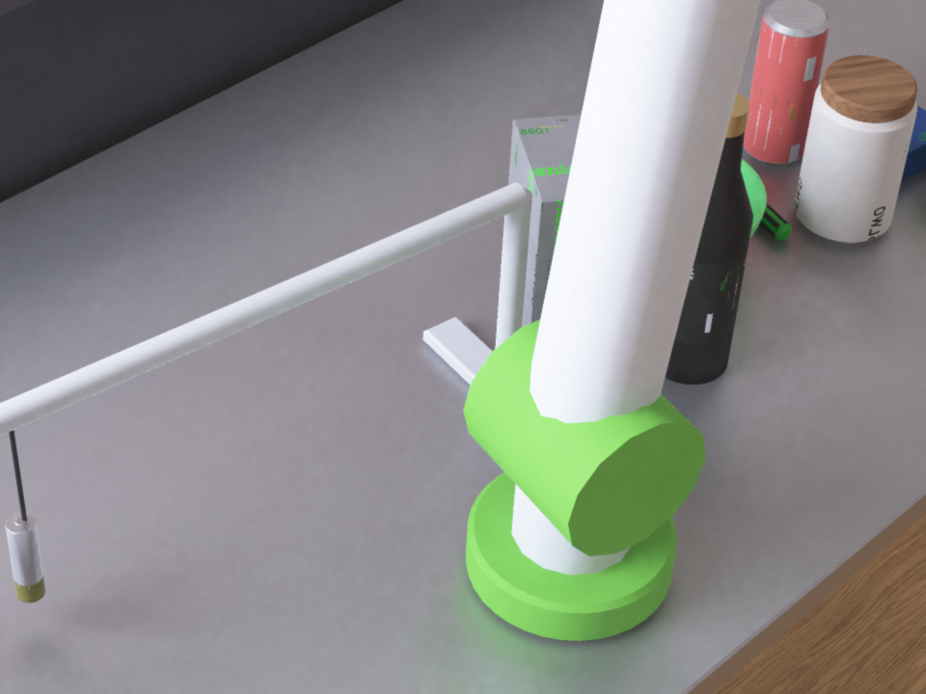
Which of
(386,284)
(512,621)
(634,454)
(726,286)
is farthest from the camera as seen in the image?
(386,284)

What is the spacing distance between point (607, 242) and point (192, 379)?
0.445 meters

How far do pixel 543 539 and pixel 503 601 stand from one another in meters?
0.051

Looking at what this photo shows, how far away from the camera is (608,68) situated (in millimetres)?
1117

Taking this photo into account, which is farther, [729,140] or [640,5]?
[729,140]

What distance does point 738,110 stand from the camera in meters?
1.386

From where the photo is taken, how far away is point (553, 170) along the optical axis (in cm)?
144.7

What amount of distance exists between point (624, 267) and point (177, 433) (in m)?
0.425

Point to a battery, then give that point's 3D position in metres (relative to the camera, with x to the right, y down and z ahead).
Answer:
(25,557), at (-0.269, 0.129, 1.279)

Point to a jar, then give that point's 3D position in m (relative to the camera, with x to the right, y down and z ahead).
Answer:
[856,148], at (0.299, -0.151, 1.585)

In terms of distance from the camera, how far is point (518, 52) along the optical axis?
1831 mm

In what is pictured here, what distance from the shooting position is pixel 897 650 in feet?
8.181

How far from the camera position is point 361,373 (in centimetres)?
151.9

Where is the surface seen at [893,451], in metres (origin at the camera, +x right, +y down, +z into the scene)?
(0.307, 0.075, 1.483)

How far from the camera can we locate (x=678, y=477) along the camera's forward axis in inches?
50.88

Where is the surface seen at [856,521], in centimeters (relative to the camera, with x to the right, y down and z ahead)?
(27.0, 12.0, 143.0)

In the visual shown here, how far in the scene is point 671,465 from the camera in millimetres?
1279

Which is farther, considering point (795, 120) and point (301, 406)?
point (795, 120)

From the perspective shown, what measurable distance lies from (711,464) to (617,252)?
336 mm
